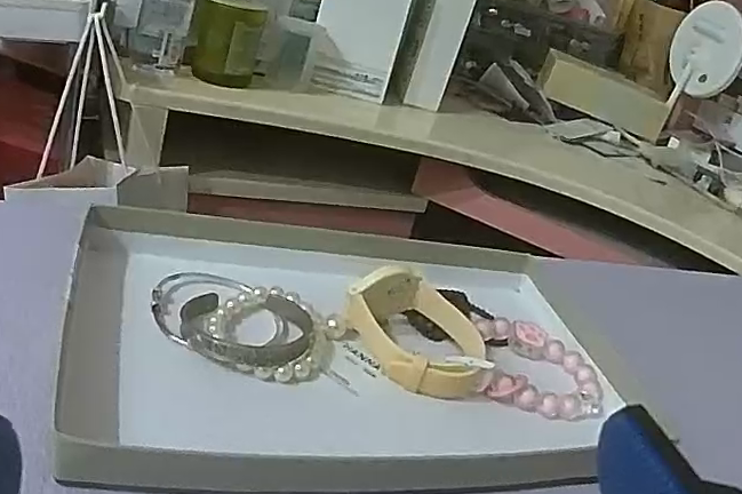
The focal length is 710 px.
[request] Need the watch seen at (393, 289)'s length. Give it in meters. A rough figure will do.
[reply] 0.08 m.
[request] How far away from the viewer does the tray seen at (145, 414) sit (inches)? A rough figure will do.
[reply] 12 in.
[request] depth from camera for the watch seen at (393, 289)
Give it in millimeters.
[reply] 381 mm.
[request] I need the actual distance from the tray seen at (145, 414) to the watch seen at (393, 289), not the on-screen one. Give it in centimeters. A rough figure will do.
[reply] 15 cm.
